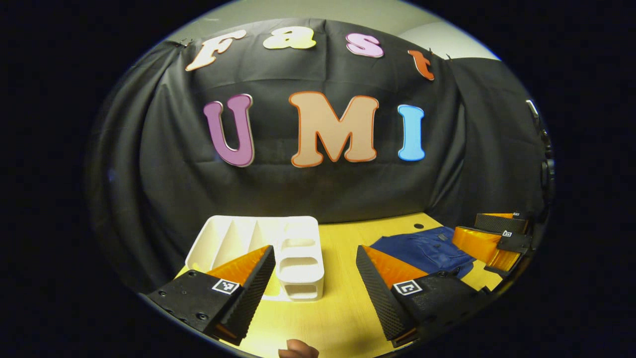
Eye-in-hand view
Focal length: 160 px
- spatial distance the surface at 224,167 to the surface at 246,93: 12.8 in
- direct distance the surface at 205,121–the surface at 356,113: 22.4 in
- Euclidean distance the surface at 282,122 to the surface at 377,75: 18.4 in
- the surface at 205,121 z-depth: 17.6 in
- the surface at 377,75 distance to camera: 19.6 in
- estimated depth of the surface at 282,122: 19.8 in
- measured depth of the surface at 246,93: 17.3 in
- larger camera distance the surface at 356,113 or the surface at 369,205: The surface at 369,205
